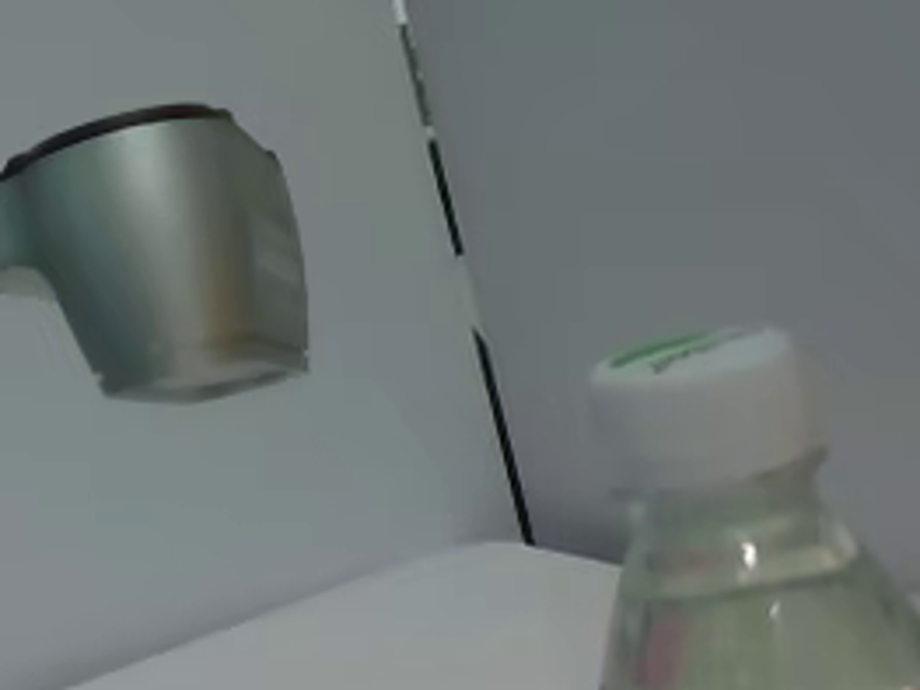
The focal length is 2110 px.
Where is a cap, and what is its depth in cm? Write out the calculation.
Location: (697, 411)
Opposite edges: (601, 430), (810, 389)
Size in the image = sqrt((810 - 601)**2 + (430 - 389)**2) = 213 px
True size ~ 3.2 cm
Distance from the camera = focal length * true size / size in the image = 2110 * 3.2 / 213 = 31.7 cm
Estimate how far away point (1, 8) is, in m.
0.863
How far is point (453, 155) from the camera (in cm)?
91.7
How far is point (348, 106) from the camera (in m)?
0.916
